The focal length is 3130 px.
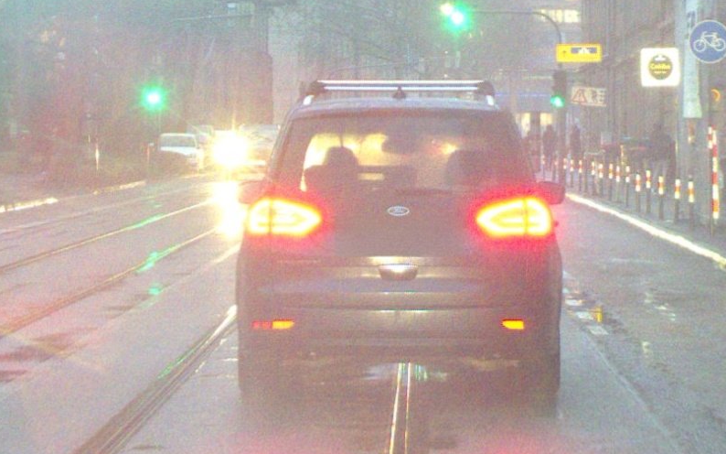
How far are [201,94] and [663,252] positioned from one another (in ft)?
8.49

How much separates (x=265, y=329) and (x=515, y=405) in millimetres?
1392

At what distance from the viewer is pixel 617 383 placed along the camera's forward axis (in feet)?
54.5

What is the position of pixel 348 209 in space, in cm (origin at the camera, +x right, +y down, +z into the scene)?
(-7, -9, 1671)

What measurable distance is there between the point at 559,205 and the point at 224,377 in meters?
1.99

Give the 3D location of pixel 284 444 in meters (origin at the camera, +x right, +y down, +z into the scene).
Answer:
(-0.41, 1.14, 16.58)

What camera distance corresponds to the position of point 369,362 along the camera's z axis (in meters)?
16.8

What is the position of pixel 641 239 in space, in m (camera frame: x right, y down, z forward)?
(1.49, 0.07, 16.68)

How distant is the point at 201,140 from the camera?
660 inches

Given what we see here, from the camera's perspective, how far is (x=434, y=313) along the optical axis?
655 inches

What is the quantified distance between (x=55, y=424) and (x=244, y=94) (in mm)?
1995

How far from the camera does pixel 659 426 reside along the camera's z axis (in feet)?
54.3

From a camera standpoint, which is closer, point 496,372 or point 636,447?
point 636,447

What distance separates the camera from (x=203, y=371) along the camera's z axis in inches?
659

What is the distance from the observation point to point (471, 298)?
16.7 m

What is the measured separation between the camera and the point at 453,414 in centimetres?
1667

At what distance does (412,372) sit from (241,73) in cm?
182

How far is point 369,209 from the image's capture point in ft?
54.9

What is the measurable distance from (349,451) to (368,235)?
116 cm
